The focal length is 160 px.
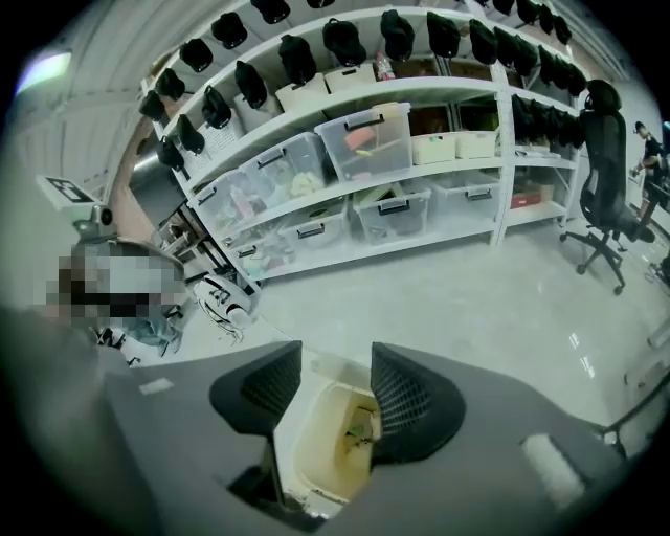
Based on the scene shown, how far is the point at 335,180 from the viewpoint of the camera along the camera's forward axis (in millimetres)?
816

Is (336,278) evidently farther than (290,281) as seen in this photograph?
No

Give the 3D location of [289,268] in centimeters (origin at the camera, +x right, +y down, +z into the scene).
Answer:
(-35.9, 2.2, 114.8)

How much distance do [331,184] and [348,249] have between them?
42.9cm

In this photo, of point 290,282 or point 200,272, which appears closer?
point 290,282

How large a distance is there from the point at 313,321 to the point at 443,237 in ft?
3.156

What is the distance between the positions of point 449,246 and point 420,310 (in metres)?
0.605

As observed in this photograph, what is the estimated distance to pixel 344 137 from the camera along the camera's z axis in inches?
22.95

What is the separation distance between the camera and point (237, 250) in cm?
100.5

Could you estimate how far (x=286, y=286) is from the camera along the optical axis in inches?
50.02

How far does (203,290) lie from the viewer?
35.24 inches

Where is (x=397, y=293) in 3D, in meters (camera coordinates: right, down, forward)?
(0.350, 0.164, 0.881)

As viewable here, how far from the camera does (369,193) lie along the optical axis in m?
0.968

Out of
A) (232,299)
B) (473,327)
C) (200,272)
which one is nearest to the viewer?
(473,327)

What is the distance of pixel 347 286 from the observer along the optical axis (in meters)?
1.057

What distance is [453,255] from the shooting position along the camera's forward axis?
93.6 centimetres

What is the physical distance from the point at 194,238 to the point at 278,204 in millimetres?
1363

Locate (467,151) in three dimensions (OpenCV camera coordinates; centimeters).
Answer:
(66.2, -58.4, 55.8)

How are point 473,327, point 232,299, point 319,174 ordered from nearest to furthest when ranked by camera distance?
point 473,327 → point 319,174 → point 232,299

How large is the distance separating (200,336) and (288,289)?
974 mm

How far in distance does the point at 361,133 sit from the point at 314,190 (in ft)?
1.198

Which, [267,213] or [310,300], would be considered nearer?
[267,213]

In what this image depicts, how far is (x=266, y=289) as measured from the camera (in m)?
1.336
